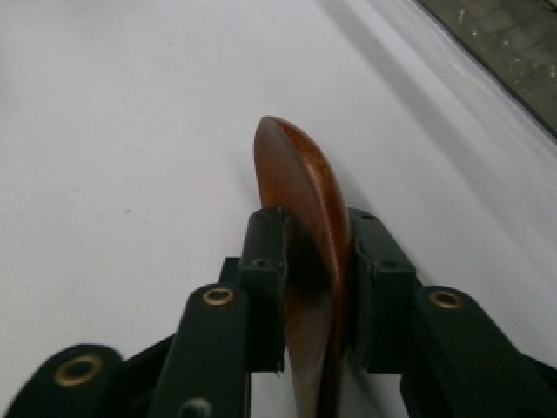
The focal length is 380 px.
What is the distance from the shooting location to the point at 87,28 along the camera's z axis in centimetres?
16.1

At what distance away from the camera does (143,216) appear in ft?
0.406

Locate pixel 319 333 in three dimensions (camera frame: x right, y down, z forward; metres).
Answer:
(0.008, 0.025, 0.076)

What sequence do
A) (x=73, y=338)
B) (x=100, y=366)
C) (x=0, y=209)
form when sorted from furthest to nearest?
(x=0, y=209) → (x=73, y=338) → (x=100, y=366)

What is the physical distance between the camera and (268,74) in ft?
0.459

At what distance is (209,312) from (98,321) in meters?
0.069

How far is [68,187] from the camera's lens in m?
0.131

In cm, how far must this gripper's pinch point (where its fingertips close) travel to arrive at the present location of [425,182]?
4.1

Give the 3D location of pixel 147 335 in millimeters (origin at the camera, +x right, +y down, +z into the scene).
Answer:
(-38, 37, 109)

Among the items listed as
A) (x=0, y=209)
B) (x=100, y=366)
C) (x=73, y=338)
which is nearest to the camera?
(x=100, y=366)

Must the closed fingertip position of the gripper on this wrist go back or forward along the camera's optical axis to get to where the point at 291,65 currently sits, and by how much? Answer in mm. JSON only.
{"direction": "forward", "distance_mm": 28}

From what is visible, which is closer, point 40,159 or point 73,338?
point 73,338

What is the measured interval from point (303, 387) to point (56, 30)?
17.5cm

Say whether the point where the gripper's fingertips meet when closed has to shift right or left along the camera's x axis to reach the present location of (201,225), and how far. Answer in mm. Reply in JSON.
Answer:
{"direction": "left", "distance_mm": 32}

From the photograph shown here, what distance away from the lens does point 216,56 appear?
14.6cm

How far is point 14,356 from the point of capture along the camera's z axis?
0.363 ft

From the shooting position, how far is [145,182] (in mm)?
129

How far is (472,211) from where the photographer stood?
0.112m

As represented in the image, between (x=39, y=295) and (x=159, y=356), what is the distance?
0.252 feet

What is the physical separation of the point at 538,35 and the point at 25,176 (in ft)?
0.561

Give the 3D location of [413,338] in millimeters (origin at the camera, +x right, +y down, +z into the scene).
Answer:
(23, 22, 65)

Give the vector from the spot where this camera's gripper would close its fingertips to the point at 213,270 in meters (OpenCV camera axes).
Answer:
(-0.027, 0.012, 0.002)

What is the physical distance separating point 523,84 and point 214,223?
105 mm

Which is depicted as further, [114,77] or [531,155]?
[114,77]

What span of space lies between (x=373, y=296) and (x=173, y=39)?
0.134 metres

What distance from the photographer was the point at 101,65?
15.2 centimetres
